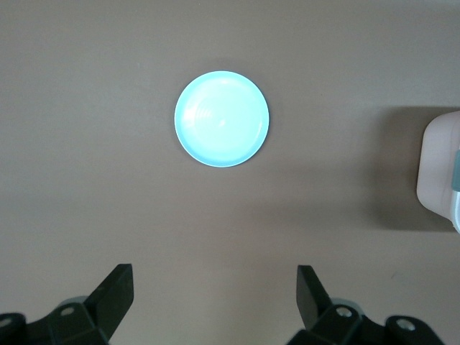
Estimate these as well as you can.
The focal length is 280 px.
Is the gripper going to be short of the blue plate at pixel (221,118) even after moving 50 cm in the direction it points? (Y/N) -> N.
